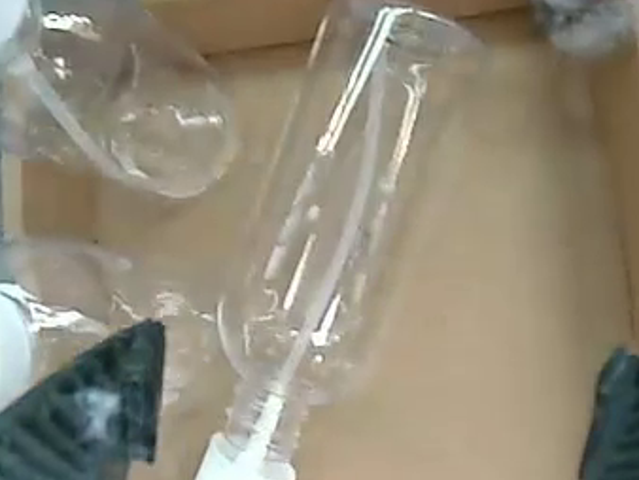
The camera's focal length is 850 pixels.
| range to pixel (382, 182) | 22.9 centimeters. |
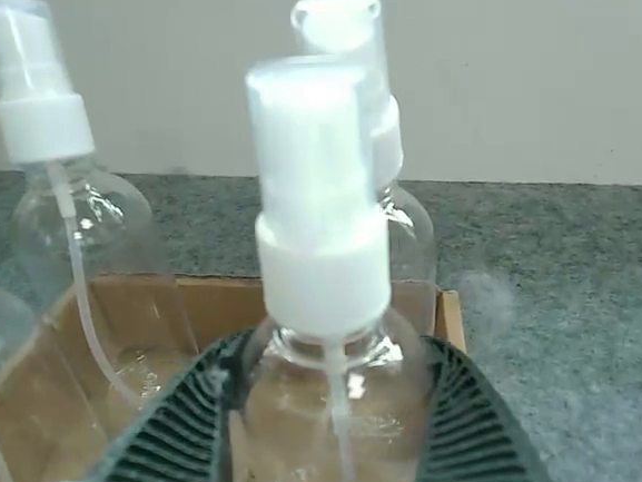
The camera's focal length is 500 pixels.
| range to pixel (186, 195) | 34.2 centimeters. |
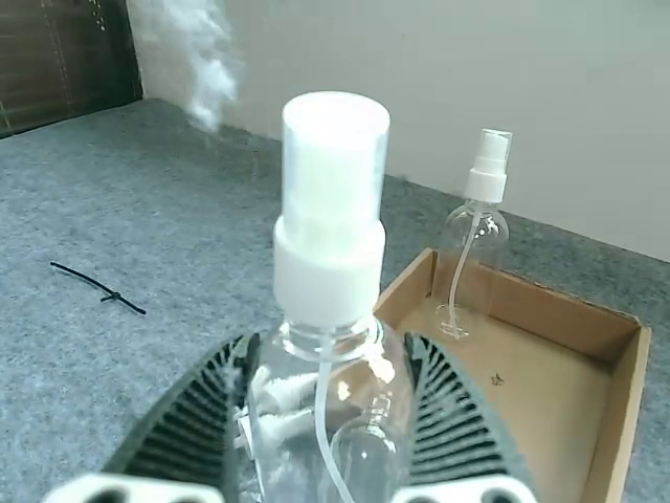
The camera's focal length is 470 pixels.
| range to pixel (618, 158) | 41.1 centimeters. |
